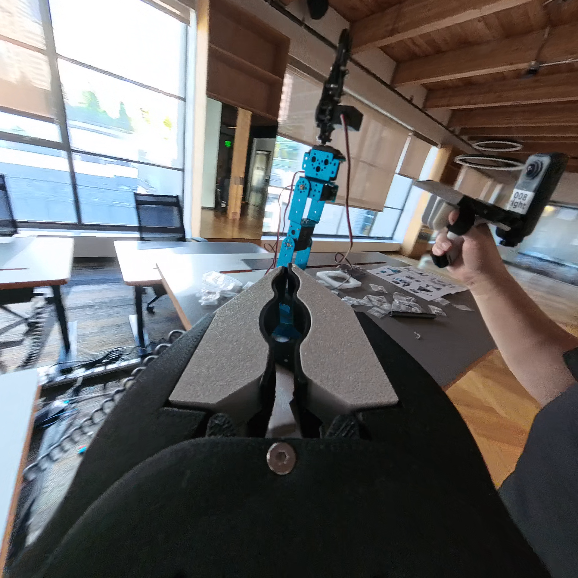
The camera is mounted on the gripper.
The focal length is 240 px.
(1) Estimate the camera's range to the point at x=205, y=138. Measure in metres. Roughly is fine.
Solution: approx. 2.9 m
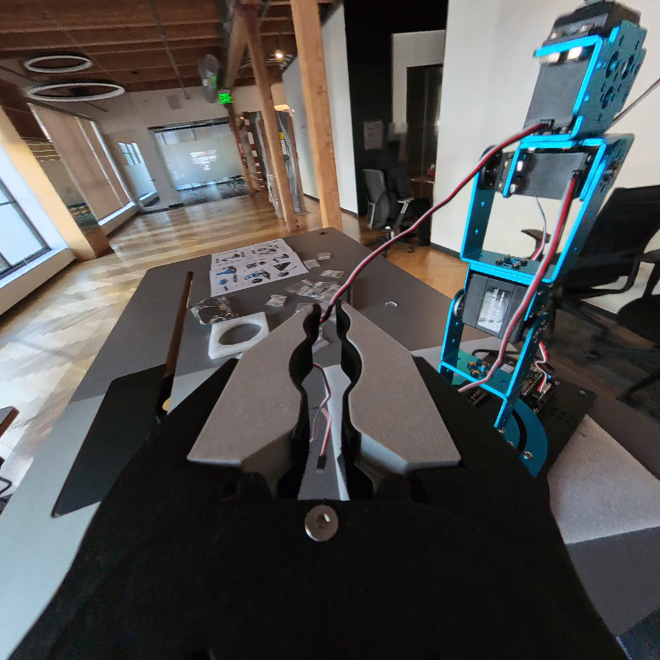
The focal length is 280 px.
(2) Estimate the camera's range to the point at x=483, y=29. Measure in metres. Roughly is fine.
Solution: approx. 2.3 m
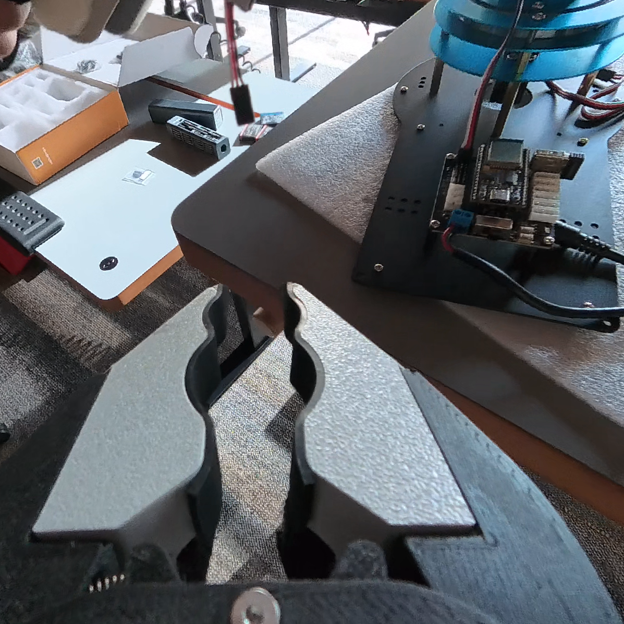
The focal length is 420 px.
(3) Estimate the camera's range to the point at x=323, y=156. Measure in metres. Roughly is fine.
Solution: approx. 0.3 m
